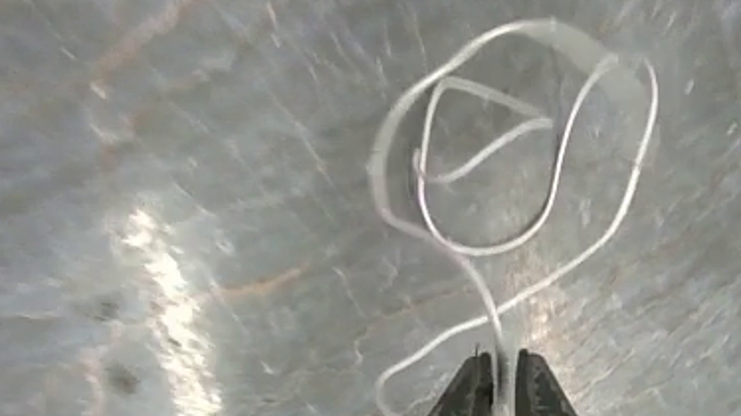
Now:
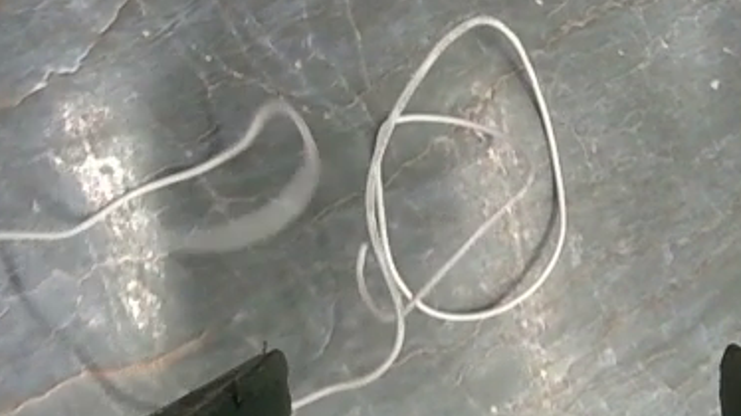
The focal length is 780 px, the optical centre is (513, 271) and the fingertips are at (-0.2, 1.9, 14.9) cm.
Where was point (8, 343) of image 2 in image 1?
[167, 263]
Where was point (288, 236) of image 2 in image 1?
[368, 192]
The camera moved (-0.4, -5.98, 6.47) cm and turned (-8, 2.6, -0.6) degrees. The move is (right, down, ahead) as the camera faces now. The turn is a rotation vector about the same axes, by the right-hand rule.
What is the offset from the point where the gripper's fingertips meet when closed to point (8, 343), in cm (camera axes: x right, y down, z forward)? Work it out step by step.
Same point in image 1: (167, 263)
Lens distortion: small
Corrected for the turn = (167, 263) rotated by (8, -2.6, 0.6) degrees = (120, 148)
Shift in y = 148 − 343 = -195 px
Pixels from centre = 148 − 271 = -123 px
Depth = (focal length × move down − pixels from centre × move ahead) / shift = (780 × (-5.98) − (-123) × 6.47) / (-195) = (-4664.4 − (-795.81)) / (-195) = -3868.59 / (-195) = 19.8 cm
Right of the camera ≈ -13.0 cm
Down from the camera ≈ 1.9 cm
From the fingertips = (right, down, depth) − fingertips = (-13.0, 1.9, 19.8) − (-0.2, 1.9, 14.9) = (-12.8, 0.0, 4.9) cm
If I closed now, would that point be between the fingertips? no
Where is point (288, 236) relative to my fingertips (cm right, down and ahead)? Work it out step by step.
Same point in image 1: (368, 192)
Lens distortion: small
Corrected for the turn = (368, 192) rotated by (8, -2.6, 0.6) degrees = (328, 77)
Shift in y = 77 − 236 = -159 px
Pixels from centre = 77 − 271 = -194 px
Depth = (focal length × move down − pixels from centre × move ahead) / shift = (780 × (-5.98) − (-194) × 6.47) / (-159) = (-4664.4 − (-1255.18)) / (-159) = -3409.22 / (-159) = 21.4 cm
Right of the camera = (x − centre x) × depth / focal length = (288 − 513) × 21.4 / 780 = -6.2 cm
Down from the camera = (y − centre y) × depth / focal length = (236 − 271) × 21.4 / 780 = -1.0 cm
From the fingertips = (right, down, depth) − fingertips = (-6.2, -1.0, 21.4) − (-0.2, 1.9, 14.9) = (-6.0, -2.9, 6.5) cm
If I closed now, would that point be between the fingertips? no
